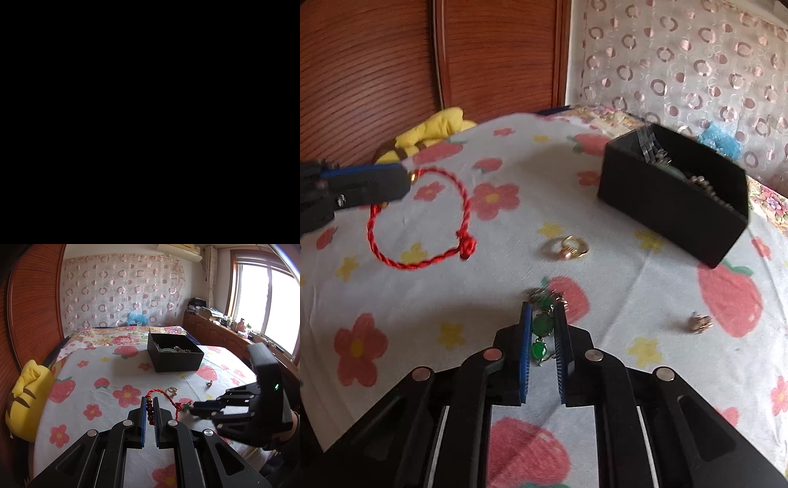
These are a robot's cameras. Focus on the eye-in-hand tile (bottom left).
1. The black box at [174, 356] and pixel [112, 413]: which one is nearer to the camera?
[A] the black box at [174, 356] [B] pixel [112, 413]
B
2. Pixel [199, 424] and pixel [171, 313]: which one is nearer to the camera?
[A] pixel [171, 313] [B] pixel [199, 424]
B
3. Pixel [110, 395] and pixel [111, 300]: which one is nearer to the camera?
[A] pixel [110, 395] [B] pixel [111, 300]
A
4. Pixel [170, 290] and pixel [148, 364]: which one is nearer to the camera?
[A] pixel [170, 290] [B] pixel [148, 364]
B
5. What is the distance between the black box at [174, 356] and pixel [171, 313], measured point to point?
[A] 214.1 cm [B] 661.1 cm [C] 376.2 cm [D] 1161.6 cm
A
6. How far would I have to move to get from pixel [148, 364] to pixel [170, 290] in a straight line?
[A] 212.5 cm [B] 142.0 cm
A
